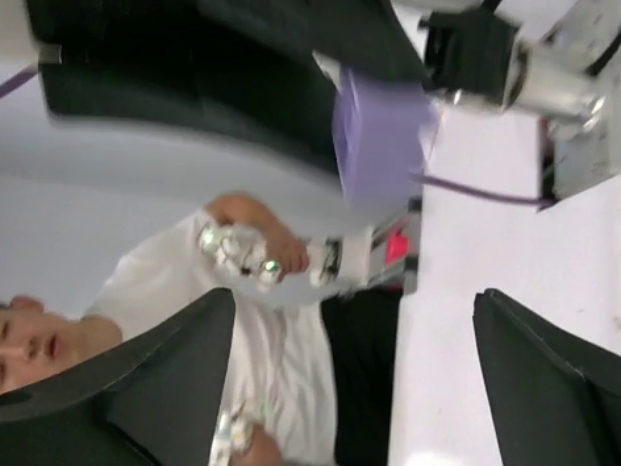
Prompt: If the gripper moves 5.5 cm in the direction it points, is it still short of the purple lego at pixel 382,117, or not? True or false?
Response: false

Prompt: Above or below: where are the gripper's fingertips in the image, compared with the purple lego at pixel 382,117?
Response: below

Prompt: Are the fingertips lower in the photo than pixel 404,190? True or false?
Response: true

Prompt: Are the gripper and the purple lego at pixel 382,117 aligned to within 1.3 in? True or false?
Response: false

